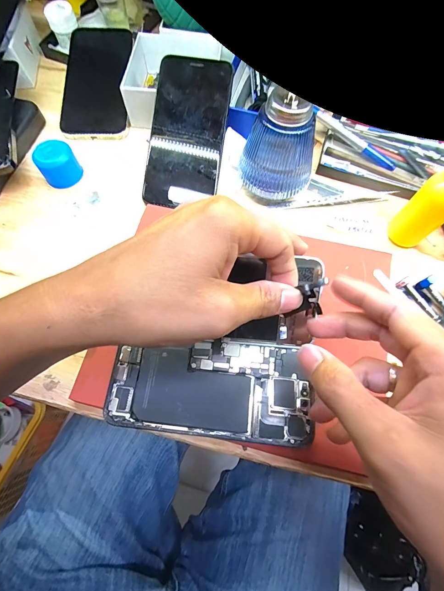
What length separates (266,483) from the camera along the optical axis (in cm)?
32.3

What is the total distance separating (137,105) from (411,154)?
0.31 m

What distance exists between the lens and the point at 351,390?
0.14 metres

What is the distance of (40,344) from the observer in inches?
4.88

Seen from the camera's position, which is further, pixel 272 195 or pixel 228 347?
pixel 272 195

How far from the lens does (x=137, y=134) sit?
0.34 meters

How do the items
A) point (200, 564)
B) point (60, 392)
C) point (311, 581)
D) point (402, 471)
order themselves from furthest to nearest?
point (200, 564) → point (311, 581) → point (60, 392) → point (402, 471)

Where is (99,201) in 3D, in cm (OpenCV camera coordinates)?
(-13.1, -10.1, 30.4)

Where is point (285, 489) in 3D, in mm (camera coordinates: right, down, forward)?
(70, 216, 313)

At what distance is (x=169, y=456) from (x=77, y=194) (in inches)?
12.44

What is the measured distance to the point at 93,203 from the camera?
0.30m

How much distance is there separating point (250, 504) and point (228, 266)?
12.30 inches

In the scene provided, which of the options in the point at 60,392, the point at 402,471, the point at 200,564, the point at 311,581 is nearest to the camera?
the point at 402,471

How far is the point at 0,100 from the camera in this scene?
0.33 metres

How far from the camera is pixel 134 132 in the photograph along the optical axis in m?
0.34

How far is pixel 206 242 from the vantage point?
12.9cm

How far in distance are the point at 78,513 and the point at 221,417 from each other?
0.21 metres

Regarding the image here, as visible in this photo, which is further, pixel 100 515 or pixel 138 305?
pixel 100 515

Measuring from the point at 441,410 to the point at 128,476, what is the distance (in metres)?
0.31

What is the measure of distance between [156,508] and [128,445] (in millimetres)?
96

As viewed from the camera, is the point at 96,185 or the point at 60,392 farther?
the point at 96,185

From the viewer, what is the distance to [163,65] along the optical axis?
28.7 centimetres

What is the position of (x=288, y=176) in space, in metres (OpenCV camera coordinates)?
(0.068, -0.122, 0.290)
